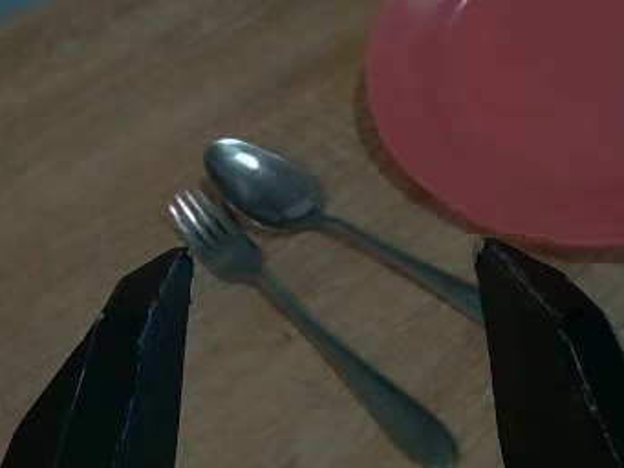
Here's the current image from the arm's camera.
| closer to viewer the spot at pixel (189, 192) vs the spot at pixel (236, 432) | the spot at pixel (236, 432) |
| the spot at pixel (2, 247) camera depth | 0.368 m |
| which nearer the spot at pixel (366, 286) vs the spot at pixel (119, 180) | the spot at pixel (366, 286) |
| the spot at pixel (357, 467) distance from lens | 0.273 m |
